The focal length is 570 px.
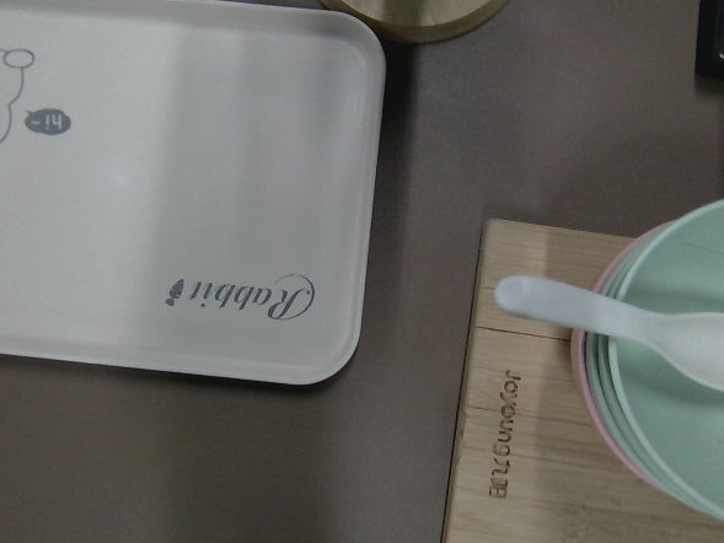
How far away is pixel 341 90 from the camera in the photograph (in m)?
0.34

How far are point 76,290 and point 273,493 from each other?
166 millimetres

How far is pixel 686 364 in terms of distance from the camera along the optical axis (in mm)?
246

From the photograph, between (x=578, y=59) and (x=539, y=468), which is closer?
(x=539, y=468)

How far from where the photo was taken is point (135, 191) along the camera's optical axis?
0.34m

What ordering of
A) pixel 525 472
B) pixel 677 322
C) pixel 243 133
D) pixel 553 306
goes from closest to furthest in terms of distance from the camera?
pixel 553 306
pixel 677 322
pixel 525 472
pixel 243 133

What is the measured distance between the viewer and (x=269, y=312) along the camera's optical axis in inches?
13.12

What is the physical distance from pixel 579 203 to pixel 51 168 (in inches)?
12.52

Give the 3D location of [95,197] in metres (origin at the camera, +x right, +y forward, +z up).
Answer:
(-0.160, 0.339, 0.045)

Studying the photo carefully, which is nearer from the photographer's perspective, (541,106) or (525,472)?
(525,472)

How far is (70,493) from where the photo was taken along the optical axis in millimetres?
323

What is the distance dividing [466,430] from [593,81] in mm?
221

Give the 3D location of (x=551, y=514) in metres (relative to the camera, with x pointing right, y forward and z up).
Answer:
(0.105, 0.314, -0.134)

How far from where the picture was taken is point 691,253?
0.850ft

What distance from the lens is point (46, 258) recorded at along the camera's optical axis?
1.102 ft

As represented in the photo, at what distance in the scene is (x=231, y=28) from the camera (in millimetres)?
350

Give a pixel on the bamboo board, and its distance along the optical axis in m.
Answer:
(548, 477), 0.316 m

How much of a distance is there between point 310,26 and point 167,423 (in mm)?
251
